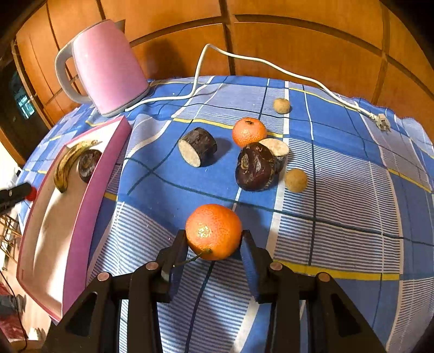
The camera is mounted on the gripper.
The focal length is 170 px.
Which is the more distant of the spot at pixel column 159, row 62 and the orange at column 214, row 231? The spot at pixel column 159, row 62
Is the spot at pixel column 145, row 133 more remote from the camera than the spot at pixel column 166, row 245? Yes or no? Yes
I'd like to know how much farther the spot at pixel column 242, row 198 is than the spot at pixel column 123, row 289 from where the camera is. 3.5 in
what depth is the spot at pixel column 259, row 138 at 6.5 in
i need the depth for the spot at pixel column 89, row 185 5.6 in
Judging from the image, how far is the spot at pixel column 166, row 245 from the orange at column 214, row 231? 1.8 in
